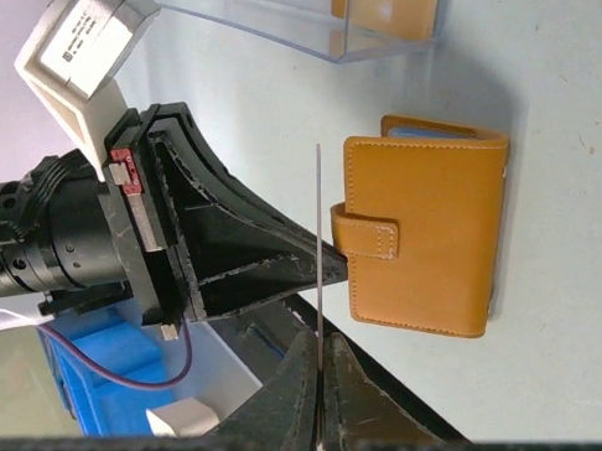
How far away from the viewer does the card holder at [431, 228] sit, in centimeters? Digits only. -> 27
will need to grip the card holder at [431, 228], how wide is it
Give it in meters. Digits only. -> 0.09
